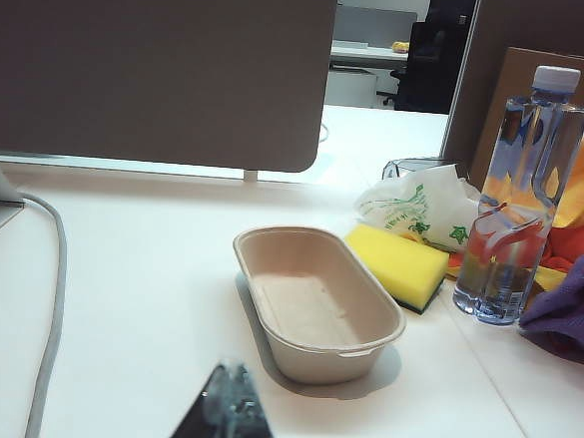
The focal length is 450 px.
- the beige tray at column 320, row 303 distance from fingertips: 34 cm
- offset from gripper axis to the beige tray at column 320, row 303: 5 cm right, then 23 cm down
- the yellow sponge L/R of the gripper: right
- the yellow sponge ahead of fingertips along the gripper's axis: 28 cm
